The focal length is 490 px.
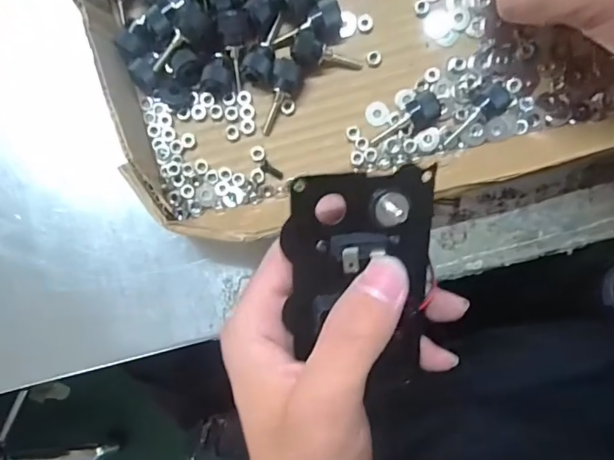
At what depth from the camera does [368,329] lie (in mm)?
161

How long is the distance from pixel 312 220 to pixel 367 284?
30 mm

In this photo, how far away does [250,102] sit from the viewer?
0.257 metres

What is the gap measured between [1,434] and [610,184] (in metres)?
1.070

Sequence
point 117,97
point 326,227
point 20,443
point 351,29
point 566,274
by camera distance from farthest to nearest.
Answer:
point 20,443, point 566,274, point 351,29, point 117,97, point 326,227

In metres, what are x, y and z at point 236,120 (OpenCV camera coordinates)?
(-0.037, -0.055, 0.257)

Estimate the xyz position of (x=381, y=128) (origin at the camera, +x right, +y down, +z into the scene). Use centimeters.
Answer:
(3.7, -5.0, 25.9)

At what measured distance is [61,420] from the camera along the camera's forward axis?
103.6cm

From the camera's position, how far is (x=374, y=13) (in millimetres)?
262

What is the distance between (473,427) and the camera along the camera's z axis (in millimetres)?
298

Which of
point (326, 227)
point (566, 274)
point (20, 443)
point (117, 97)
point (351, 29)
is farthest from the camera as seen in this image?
point (20, 443)

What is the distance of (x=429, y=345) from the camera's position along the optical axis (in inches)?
8.04

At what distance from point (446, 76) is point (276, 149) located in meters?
0.093

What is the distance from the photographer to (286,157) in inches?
10.15

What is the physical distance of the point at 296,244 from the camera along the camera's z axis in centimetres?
18.2

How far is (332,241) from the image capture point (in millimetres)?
184

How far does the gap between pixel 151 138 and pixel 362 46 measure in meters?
0.117

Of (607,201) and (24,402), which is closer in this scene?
(607,201)

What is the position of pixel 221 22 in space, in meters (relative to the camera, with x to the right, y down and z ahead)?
(-0.041, -0.096, 0.240)

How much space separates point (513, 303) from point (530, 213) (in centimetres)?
19.7

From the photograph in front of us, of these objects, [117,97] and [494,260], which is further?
[494,260]

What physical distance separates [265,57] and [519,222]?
155 millimetres

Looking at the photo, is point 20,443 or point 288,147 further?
point 20,443
